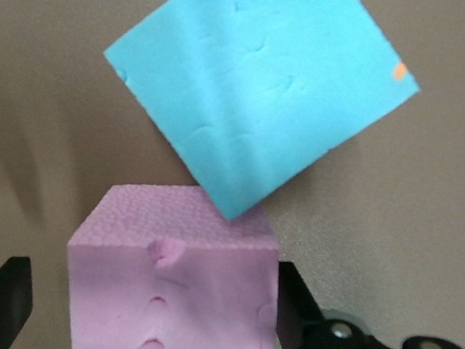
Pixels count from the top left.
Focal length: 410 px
How far is the light blue block at column 264, row 65 from the tool's pointing line, up or down, in the wrist camera image? Answer in a sentence. Answer: Move 8.3 cm up.
Robot, is the pink block at column 172, row 283 under 10 cm from your finger tips? Answer: Yes.
Relative to the hand, does the light blue block at column 264, row 65 fall on the left or right? Tell me briefly. Answer: Right, no doubt.
